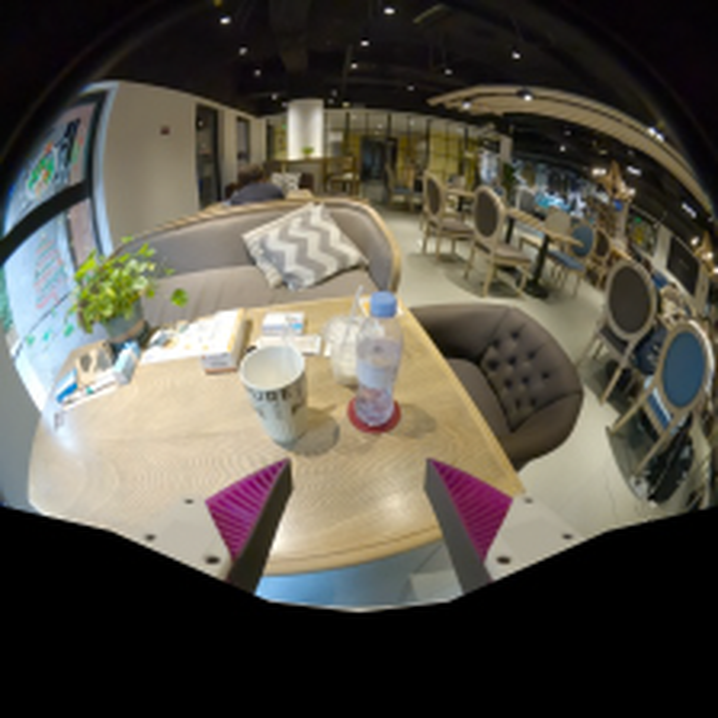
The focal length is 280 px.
Splitting the image with a vertical line between the grey tufted armchair at (517, 376) and the cup at (274, 376), is the cup at (274, 376) in the left or right part?
left
From the camera's view, which side of the cup at (274, 376) should I push, right or left, to slide it toward the grey tufted armchair at (517, 376)?
left
Lowering the maximum range of a depth filter until one of the grey tufted armchair at (517, 376) or the cup at (274, 376) is dropped, which goes first?
the grey tufted armchair
